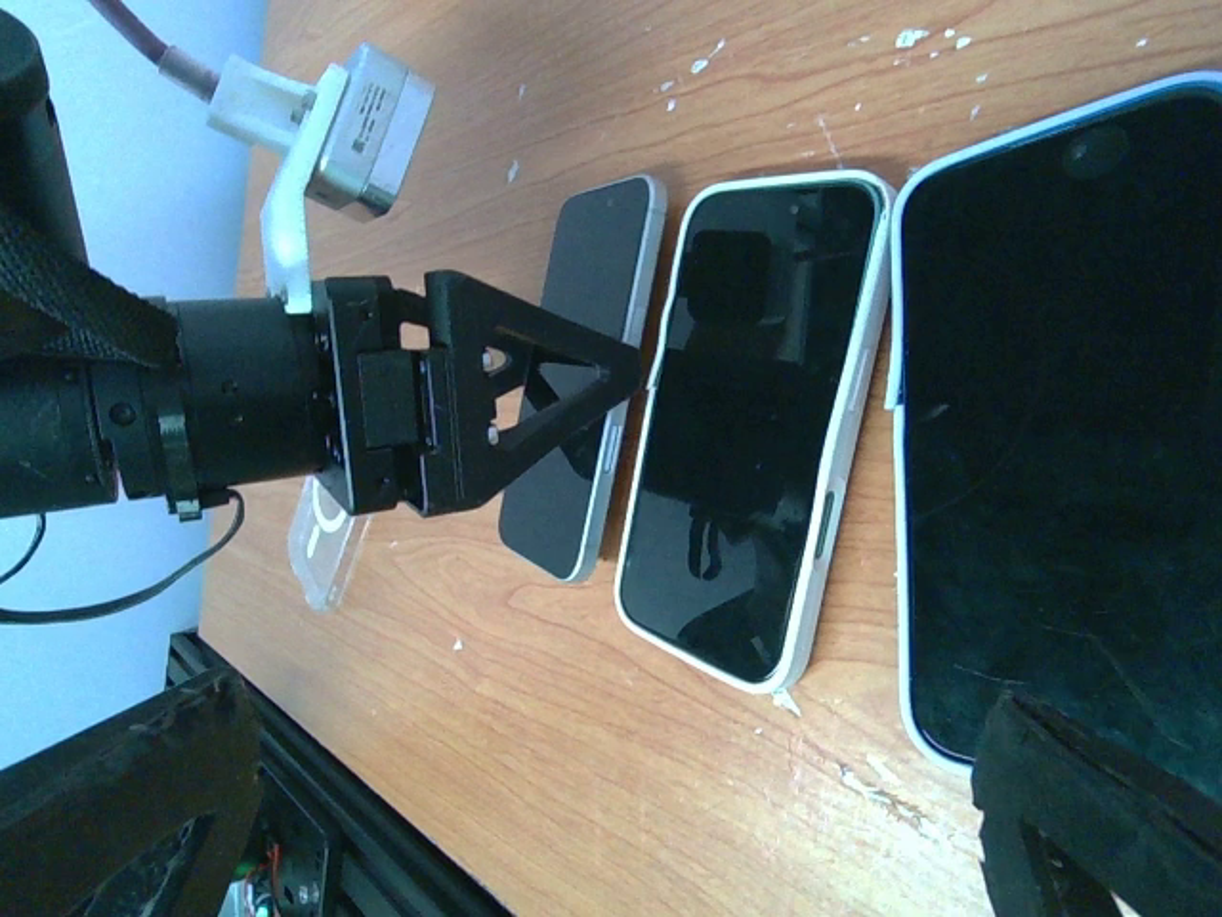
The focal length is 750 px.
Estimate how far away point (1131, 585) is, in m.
0.151
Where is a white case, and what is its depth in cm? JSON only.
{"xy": [875, 287], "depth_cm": 19.8}
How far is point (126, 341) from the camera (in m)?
0.186
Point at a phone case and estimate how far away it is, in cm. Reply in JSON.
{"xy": [982, 148], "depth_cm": 18.0}
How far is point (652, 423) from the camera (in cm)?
25.5
